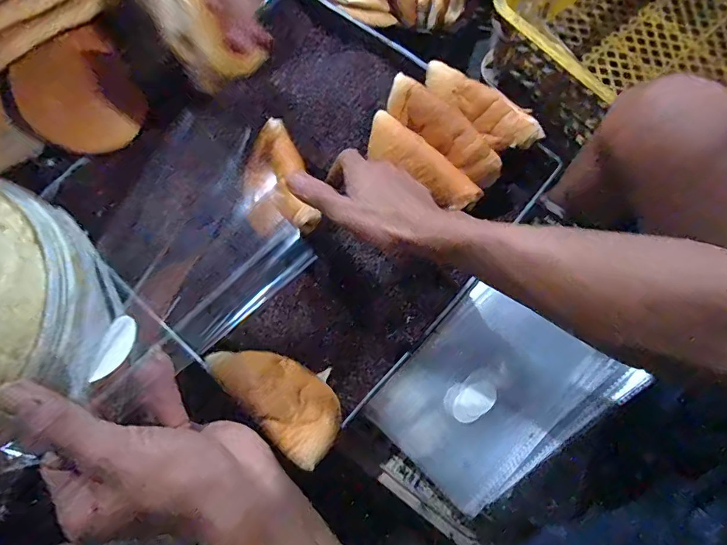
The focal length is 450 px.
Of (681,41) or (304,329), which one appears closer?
(304,329)

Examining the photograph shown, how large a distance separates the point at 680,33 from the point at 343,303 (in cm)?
74.1

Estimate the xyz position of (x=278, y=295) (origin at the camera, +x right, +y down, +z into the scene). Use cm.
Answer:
(-9.3, 2.6, 49.1)

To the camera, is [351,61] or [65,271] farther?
[351,61]

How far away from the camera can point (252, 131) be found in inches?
20.85

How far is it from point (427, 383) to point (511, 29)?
1.610ft

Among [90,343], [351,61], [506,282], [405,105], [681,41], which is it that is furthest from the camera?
[681,41]

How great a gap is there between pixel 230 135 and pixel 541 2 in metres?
0.56

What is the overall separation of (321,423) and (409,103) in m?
0.35

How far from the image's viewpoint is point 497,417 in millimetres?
447

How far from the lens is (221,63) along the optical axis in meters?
0.43

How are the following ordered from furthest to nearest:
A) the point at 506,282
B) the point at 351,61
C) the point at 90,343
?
the point at 351,61 → the point at 90,343 → the point at 506,282

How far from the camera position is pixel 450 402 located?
0.46 m

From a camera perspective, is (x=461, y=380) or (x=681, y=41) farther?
(x=681, y=41)

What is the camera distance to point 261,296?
490 millimetres

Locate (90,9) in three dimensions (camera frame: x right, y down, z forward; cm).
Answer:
(-30.9, -29.8, 52.8)

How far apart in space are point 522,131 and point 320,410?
1.199 ft

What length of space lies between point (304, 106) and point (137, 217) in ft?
0.77

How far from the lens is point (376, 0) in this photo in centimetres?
85.4

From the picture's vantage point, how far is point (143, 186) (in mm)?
535

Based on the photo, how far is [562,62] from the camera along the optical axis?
1.893 feet

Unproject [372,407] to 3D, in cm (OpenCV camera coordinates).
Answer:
(1.0, 14.1, 46.3)

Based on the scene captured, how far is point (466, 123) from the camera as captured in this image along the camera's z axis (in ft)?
1.61
